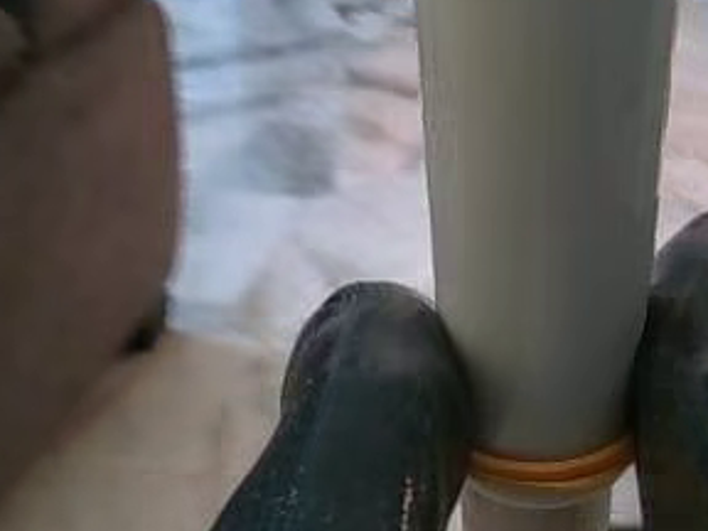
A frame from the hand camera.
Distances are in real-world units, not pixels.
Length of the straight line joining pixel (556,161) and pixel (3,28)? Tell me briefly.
Best guess: 36.9 inches.
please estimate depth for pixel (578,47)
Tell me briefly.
2.9 inches or so.
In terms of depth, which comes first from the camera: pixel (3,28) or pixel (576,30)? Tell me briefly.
Pixel (576,30) is the nearer one.
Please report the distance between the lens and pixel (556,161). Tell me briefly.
Roughly 3.1 inches.
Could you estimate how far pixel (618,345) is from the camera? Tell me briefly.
The camera is 3.6 inches from pixel (618,345).
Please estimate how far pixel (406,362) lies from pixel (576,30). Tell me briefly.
roughly 1.2 inches
